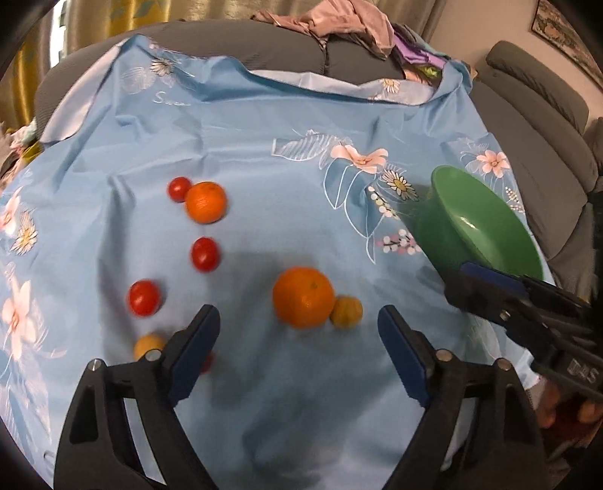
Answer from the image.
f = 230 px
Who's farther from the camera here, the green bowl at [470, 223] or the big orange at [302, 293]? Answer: Probably the green bowl.
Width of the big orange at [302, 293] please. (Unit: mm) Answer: I'd put it at 44 millimeters.
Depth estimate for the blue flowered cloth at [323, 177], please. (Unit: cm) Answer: I'd estimate 27.6 centimeters.
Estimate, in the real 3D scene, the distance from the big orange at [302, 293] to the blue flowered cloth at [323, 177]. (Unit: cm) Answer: About 17.3 centimeters, straight-line.
